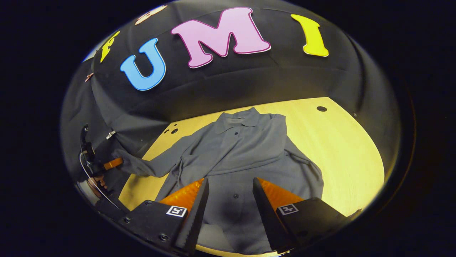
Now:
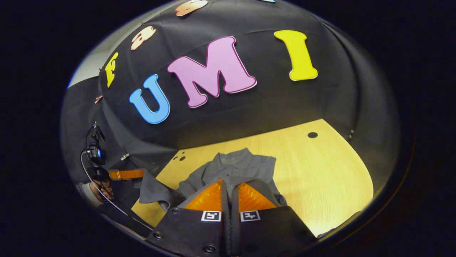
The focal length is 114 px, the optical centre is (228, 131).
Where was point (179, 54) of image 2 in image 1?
[188, 18]
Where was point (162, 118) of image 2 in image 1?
[155, 82]
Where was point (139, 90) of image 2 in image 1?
[133, 56]
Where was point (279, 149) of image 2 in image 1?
[288, 116]
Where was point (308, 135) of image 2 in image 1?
[317, 108]
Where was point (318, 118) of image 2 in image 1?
[324, 95]
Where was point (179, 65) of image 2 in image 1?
[185, 27]
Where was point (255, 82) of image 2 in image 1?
[270, 47]
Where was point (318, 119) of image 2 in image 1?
[324, 96]
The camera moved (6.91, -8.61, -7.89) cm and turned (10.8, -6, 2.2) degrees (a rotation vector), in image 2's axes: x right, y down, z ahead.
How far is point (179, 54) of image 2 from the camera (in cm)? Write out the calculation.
Match in image 1: (188, 18)
Lens distortion: too large to triangulate
Estimated depth ≈ 38.5 cm
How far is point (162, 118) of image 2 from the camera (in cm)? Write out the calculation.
Match in image 1: (155, 82)
Lens distortion: too large to triangulate
Estimated depth ≈ 62.9 cm
